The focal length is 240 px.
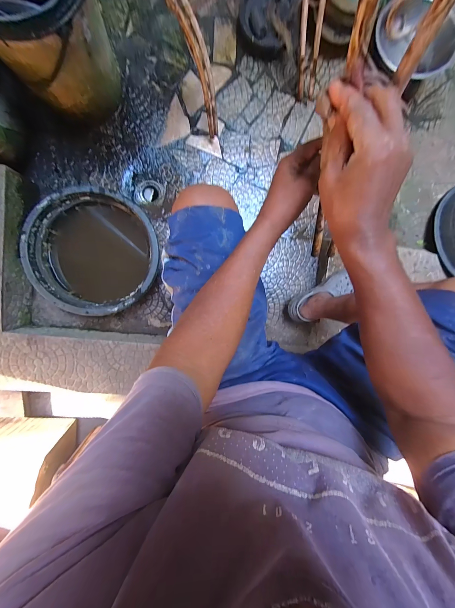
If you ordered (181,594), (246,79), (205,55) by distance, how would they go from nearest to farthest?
(181,594)
(205,55)
(246,79)

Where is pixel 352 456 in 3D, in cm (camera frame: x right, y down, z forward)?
(15.3, 18.6, 29.1)

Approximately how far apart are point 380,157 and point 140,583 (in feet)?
1.137

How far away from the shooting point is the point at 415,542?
17.5cm

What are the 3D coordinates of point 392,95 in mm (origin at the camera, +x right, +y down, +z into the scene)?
(147, -186, 212)

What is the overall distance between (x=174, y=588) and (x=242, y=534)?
0.169 ft

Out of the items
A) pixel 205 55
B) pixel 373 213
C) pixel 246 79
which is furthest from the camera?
pixel 246 79

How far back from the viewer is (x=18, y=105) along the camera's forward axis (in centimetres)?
69.4

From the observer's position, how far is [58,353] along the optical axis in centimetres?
70.0

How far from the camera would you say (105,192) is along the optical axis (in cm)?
68.0

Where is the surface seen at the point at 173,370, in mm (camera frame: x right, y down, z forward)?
(-62, 76, 270)

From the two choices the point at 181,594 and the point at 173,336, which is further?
the point at 173,336

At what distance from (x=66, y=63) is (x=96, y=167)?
0.272 meters

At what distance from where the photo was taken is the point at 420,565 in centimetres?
16.1

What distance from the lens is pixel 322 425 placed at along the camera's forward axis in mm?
319

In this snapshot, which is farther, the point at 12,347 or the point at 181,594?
the point at 12,347

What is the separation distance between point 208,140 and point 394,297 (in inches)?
33.20

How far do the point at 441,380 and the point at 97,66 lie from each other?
37.77 inches

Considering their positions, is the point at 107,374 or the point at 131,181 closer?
the point at 107,374

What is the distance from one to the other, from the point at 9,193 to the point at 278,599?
943mm

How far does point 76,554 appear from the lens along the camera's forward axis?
0.129 m

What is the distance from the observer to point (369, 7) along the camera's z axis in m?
0.188

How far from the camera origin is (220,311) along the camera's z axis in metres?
0.310
